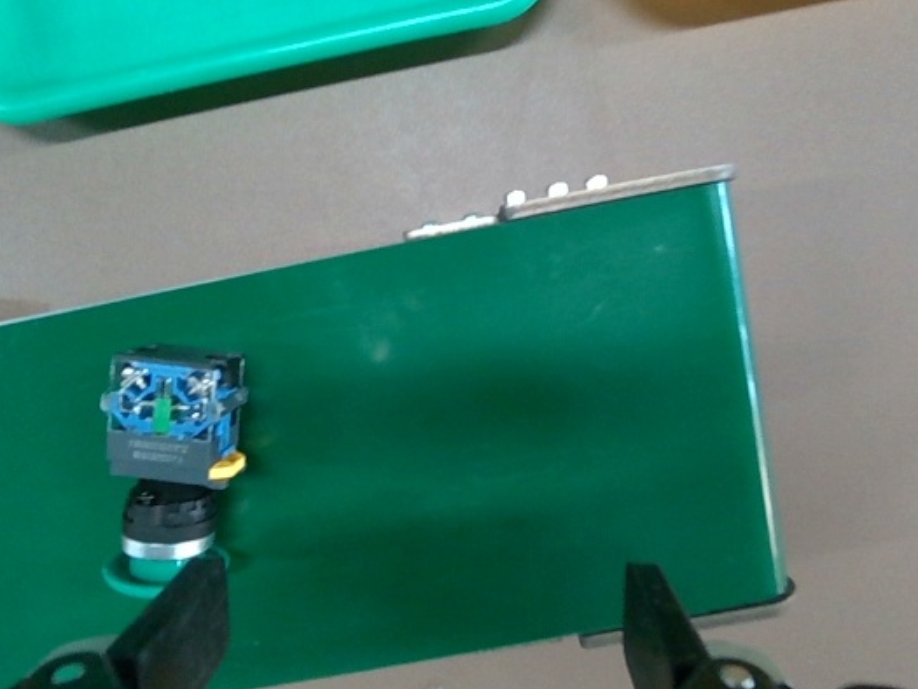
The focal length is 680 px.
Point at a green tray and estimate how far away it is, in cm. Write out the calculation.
Position in the image: (500, 413)
Edges: (293, 267), (358, 668)
Apparent span = sqrt((358 - 293)^2 + (668 - 267)^2) = 406 px
Physical span: about 14.6 cm
Depth = focal length * physical span / apparent span = 680 * 14.6 / 406 = 24.5 cm
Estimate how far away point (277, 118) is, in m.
0.295
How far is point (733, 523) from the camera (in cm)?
23.9
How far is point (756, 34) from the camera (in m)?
0.285
